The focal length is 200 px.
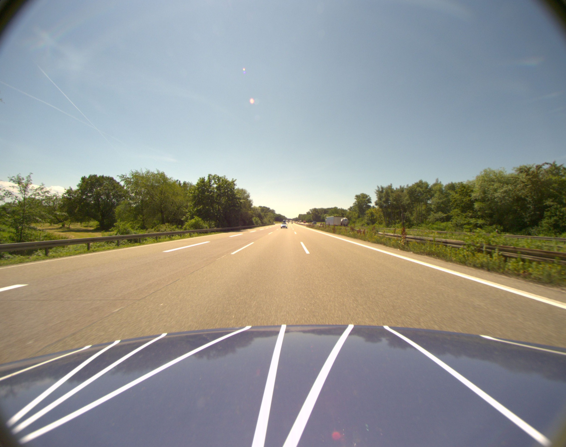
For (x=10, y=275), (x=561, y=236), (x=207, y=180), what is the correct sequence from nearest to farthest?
(x=10, y=275)
(x=561, y=236)
(x=207, y=180)

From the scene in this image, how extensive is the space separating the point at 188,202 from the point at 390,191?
54483 millimetres

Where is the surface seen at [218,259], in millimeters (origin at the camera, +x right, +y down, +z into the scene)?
(-2987, 1549, 9024)

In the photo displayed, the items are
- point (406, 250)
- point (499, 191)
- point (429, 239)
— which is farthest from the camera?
point (499, 191)

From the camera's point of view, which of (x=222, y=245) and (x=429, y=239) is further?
(x=222, y=245)

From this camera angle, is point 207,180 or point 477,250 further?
point 207,180

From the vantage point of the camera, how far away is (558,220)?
2268 centimetres

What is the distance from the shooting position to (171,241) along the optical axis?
1837 centimetres

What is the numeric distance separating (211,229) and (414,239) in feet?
82.9

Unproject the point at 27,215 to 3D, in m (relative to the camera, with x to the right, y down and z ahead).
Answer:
(-27.41, -1.14, 21.20)

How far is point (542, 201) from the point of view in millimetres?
24069

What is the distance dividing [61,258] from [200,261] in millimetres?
7216

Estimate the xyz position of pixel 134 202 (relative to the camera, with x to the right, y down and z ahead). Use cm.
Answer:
(-3776, -593, 5017)

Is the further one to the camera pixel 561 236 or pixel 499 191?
pixel 499 191

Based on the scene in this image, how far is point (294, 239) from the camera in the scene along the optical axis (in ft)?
63.5

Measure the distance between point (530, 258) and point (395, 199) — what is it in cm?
5298

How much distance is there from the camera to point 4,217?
1012cm

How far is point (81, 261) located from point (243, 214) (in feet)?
152

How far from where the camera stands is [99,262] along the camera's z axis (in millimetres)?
8720

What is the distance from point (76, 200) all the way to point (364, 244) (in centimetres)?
8807

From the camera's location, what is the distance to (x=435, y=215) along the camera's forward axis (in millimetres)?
42560

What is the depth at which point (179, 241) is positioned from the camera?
17763 mm

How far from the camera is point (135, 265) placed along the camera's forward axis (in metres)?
7.95
